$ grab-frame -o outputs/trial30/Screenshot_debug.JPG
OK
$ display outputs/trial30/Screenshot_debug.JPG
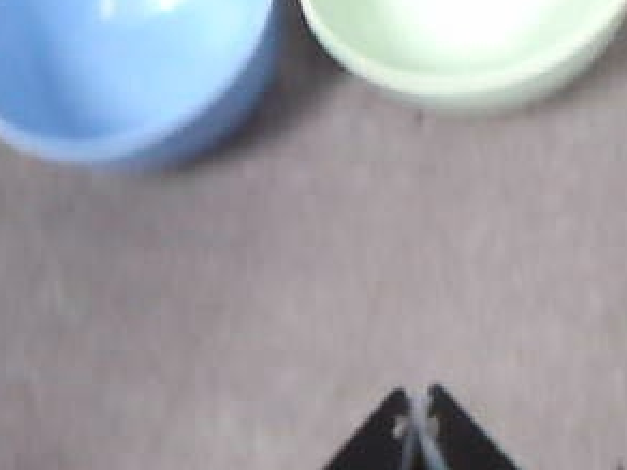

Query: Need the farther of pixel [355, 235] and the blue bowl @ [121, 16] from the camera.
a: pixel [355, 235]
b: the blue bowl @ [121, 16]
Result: b
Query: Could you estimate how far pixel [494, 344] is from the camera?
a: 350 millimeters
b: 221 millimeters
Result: a
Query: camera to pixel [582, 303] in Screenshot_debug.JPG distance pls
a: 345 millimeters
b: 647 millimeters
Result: a
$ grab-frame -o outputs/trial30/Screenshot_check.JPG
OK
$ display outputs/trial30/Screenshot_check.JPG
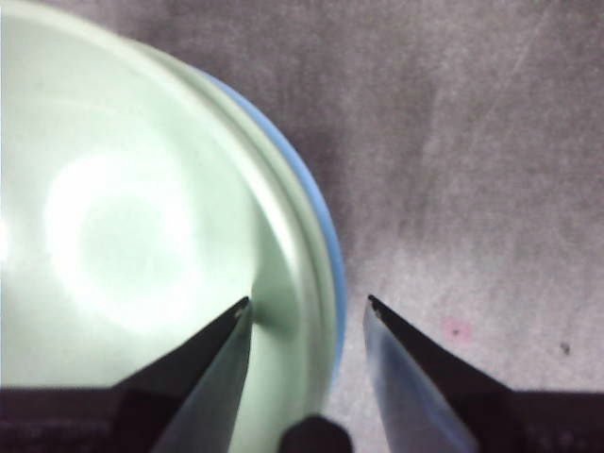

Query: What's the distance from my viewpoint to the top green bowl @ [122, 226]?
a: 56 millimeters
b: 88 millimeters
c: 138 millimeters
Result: c
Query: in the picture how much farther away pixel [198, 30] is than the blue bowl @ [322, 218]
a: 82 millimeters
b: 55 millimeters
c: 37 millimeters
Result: b
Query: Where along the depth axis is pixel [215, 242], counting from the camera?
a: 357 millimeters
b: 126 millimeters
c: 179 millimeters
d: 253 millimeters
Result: b
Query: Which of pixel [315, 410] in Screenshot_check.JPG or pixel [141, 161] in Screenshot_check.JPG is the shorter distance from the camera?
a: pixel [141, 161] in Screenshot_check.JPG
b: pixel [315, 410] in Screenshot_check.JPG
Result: b
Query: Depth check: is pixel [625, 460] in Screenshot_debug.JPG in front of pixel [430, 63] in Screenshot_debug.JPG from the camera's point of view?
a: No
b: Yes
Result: b
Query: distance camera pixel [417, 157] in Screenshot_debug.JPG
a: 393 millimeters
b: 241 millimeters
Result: a
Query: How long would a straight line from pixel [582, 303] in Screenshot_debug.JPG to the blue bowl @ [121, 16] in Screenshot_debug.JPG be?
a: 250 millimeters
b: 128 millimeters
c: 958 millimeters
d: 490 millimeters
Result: a
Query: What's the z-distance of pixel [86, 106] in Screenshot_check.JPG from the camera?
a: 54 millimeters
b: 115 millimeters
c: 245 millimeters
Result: b
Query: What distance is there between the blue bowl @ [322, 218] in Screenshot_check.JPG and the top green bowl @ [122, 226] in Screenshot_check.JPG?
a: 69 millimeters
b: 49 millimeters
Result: a
